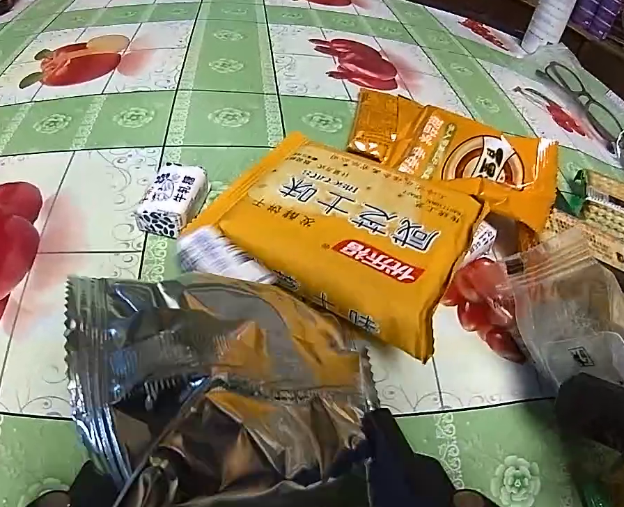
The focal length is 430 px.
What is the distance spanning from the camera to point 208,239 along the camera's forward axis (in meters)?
0.141

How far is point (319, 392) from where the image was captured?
100 millimetres

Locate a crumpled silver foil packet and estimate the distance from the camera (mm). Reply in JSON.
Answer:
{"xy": [212, 386], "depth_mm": 88}

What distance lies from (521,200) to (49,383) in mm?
195

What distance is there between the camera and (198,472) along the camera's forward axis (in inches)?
3.13

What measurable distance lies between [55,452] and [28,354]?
37 mm

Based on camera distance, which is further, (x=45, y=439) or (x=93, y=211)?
(x=93, y=211)

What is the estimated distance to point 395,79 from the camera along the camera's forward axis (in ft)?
0.984

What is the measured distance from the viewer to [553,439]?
13.7 centimetres

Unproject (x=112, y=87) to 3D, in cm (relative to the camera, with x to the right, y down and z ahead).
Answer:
(-12.0, -10.8, 23.4)

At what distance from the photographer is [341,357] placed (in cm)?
11.2

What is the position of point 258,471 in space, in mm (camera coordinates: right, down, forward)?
(-11, 47, 84)

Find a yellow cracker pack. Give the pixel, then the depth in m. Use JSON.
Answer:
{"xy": [345, 247], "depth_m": 0.139}

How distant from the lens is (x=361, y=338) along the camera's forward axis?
0.490 ft

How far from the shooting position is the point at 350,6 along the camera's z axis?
40.9cm

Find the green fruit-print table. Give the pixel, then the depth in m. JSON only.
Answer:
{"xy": [212, 80], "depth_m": 0.252}

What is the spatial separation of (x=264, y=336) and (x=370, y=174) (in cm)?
9.1

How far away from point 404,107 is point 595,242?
0.126 meters

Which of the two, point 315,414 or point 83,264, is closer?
point 315,414

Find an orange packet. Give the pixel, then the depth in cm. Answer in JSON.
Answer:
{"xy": [463, 157], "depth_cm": 18.7}

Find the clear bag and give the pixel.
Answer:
(574, 324)

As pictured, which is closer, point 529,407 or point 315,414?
point 315,414
